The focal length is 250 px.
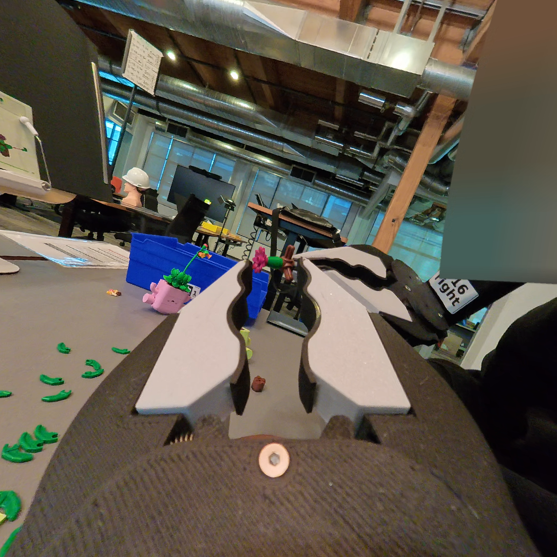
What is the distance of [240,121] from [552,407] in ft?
19.143

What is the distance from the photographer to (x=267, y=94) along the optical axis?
14.503ft

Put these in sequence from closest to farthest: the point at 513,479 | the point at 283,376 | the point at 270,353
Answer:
1. the point at 513,479
2. the point at 283,376
3. the point at 270,353

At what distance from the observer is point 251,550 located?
0.125 feet

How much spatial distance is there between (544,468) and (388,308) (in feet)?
0.552

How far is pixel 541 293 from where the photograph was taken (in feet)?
7.860

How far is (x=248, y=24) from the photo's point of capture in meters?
2.398

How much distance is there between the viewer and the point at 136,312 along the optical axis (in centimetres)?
41.3

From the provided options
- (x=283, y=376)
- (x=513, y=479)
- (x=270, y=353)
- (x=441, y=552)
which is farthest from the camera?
(x=270, y=353)

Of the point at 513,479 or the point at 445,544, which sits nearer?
the point at 445,544

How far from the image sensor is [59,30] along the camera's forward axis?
0.421 metres

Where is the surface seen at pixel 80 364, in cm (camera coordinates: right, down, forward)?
(-20.0, 8.8, 25.4)

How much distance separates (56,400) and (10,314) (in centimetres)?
16.3

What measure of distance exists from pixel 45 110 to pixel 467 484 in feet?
1.946

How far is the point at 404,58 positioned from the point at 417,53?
3.87 inches

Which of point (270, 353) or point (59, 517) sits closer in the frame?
point (59, 517)

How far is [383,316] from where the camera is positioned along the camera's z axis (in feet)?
0.544

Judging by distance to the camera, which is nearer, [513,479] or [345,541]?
[345,541]

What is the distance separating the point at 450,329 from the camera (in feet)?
14.926

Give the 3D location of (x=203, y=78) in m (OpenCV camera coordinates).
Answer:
(-1.358, -3.586, 4.753)

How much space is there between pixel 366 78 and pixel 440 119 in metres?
0.893

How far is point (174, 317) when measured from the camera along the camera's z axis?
0.092 metres

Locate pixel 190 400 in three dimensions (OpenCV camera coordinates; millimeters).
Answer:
(-22, 31, 63)
